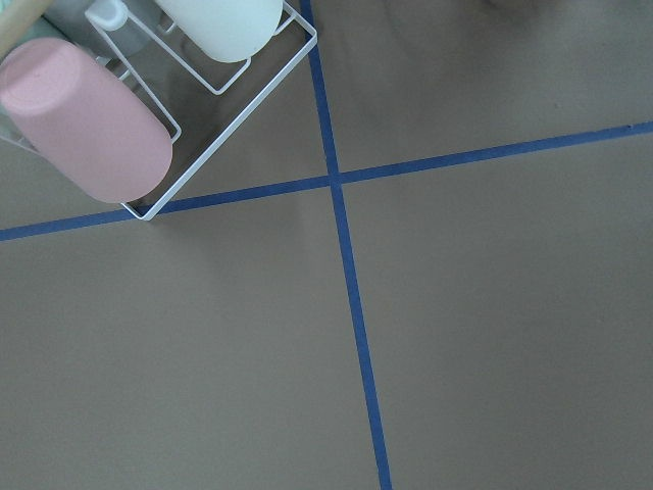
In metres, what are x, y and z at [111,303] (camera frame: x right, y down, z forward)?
(-0.189, 0.049, 0.417)

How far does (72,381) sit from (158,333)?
0.09m

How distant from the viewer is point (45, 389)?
41.3 cm

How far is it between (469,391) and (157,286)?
11.24 inches

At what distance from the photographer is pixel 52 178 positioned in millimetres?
425

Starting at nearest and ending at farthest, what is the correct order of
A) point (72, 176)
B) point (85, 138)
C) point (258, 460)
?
point (85, 138) → point (72, 176) → point (258, 460)

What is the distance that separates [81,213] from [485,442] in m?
0.40

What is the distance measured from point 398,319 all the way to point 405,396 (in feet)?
0.22

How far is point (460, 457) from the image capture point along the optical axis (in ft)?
1.32

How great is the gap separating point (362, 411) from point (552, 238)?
223mm

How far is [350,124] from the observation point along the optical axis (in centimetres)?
42.3

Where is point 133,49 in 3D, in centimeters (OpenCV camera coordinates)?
(-14.4, -14.8, 35.3)

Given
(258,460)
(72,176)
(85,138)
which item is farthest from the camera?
(258,460)

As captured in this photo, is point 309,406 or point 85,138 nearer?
point 85,138

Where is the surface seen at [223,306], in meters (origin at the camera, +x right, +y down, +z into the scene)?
(-0.090, 0.052, 0.415)

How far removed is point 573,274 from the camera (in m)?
0.41

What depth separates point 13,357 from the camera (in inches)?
16.36

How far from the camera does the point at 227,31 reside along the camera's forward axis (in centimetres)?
31.5

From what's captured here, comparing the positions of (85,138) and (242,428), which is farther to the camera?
(242,428)

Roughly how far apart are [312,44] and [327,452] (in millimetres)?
359

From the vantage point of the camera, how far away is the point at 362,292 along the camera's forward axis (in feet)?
1.36

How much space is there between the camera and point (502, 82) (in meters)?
0.42

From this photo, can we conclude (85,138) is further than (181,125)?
No
